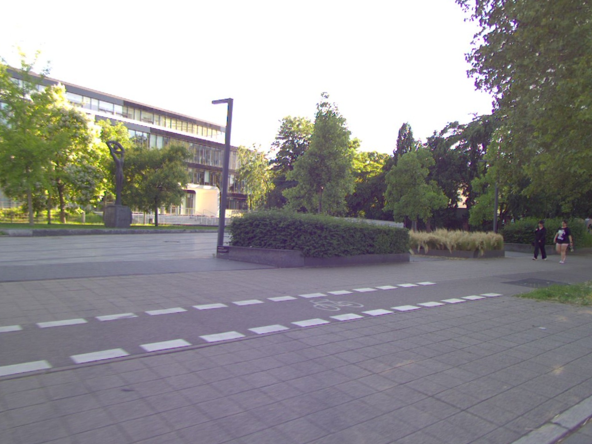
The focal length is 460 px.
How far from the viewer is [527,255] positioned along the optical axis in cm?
1937

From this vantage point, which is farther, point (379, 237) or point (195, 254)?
point (379, 237)

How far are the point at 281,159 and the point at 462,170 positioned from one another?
21268mm

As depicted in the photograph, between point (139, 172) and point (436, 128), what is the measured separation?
34.0 m

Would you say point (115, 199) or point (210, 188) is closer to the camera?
point (115, 199)

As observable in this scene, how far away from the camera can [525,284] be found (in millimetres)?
10648

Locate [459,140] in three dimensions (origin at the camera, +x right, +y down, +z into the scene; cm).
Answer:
(2043, -972, 5898)

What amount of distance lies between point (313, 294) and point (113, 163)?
929 inches

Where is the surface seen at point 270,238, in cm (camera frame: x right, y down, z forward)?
(-71, 45, 1282)

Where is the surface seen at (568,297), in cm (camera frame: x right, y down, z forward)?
(506, 136, 889)

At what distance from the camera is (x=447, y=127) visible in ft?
186

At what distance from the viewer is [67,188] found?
106 ft

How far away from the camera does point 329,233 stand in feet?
42.4

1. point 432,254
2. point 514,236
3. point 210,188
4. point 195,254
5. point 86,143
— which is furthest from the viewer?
point 210,188

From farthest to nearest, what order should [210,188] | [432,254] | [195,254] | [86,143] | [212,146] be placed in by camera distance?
[212,146] → [210,188] → [86,143] → [432,254] → [195,254]

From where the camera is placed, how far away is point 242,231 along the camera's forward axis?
13.5 meters

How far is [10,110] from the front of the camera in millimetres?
20467

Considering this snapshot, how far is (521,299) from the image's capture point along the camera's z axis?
8.55 m

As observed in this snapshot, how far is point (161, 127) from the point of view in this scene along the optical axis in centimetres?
6348

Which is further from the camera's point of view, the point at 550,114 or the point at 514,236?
the point at 514,236

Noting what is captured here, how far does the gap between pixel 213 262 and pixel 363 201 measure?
44516 millimetres

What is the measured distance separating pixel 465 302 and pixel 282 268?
471 centimetres

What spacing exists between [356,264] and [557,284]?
4883 mm
